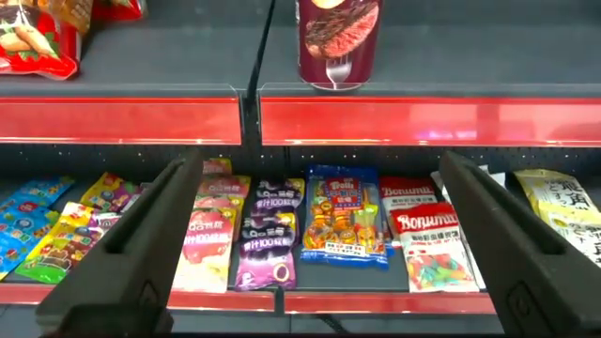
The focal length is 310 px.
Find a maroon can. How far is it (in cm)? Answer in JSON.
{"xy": [339, 42], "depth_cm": 23.0}
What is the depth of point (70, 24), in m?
0.32
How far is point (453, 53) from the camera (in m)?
0.30
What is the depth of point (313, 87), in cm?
25.2
